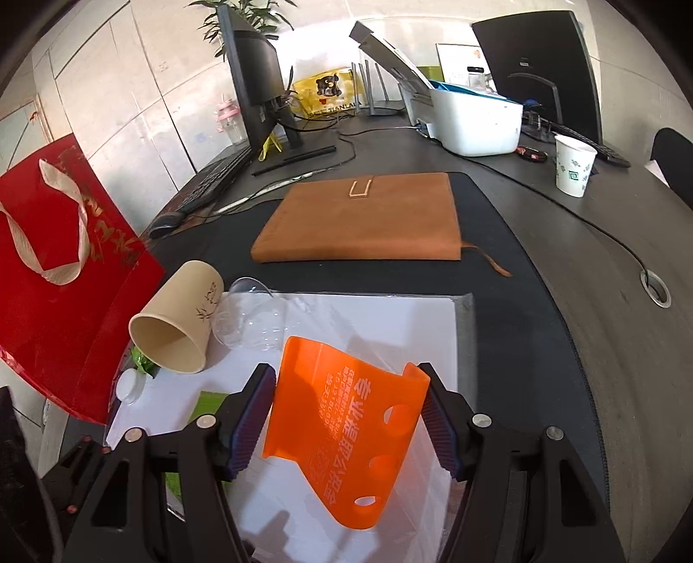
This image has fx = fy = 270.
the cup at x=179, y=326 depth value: 6 inches
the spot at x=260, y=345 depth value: 8 inches
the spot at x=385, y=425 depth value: 3 inches
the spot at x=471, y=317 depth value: 7 inches
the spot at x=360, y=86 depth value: 34 inches
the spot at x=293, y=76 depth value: 35 inches
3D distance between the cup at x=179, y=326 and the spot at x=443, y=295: 8 inches
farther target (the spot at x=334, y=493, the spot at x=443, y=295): The spot at x=443, y=295
